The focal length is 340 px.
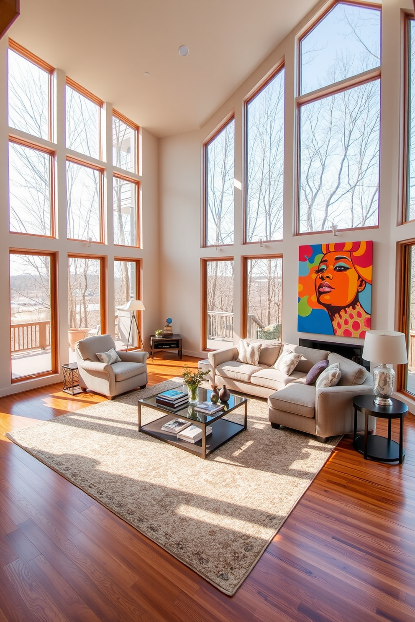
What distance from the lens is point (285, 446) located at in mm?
3816

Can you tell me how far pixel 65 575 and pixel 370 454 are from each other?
2.93 metres

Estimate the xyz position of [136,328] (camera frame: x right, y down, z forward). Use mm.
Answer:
(-1642, 412, 7938)

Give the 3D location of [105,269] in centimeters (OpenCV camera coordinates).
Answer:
(-213, -87, 714)

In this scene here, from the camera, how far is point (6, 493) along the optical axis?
2963 millimetres

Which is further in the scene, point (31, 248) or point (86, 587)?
point (31, 248)

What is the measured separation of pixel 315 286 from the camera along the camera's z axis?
19.0 feet

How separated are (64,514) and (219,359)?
3436 millimetres

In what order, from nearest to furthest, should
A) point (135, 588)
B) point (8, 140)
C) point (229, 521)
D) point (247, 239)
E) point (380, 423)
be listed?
point (135, 588) → point (229, 521) → point (380, 423) → point (8, 140) → point (247, 239)

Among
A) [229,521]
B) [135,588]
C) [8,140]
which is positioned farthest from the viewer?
[8,140]

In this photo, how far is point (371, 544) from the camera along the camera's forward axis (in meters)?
2.40

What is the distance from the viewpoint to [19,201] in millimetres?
5637

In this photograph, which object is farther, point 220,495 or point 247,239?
point 247,239

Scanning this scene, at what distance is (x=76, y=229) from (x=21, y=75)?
8.31 feet

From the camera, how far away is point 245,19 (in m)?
5.37

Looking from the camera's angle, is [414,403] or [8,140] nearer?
[414,403]

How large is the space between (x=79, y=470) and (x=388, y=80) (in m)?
6.41

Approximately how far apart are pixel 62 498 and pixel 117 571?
3.21 feet

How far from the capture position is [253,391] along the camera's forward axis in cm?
520

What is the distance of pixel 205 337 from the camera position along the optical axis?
783 cm

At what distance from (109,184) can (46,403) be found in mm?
4476

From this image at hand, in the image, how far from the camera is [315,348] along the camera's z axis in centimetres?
580

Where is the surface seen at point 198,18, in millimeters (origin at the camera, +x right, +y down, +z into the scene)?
(-130, -4452, 5207)
